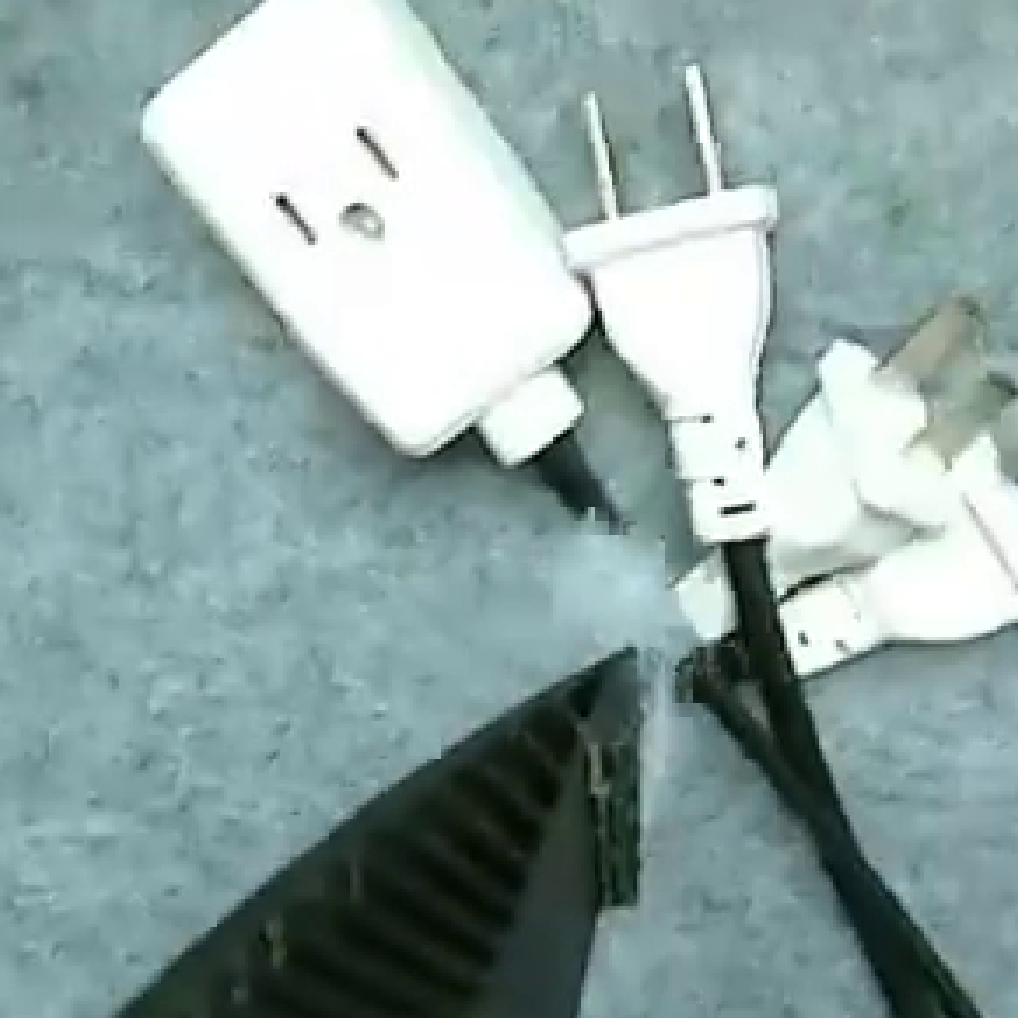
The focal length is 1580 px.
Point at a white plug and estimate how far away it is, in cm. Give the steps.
Location: (327, 145)
Edge pixels: (237, 25), (558, 436)
Span in the image = sqrt((558 - 237)**2 + (436 - 25)**2) = 521 px
Real span ~ 5.7 cm
Depth = focal length * real span / span in the image = 1580 * 5.7 / 521 = 17.3 cm
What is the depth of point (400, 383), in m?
0.18
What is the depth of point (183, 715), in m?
0.21
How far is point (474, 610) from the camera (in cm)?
20.5
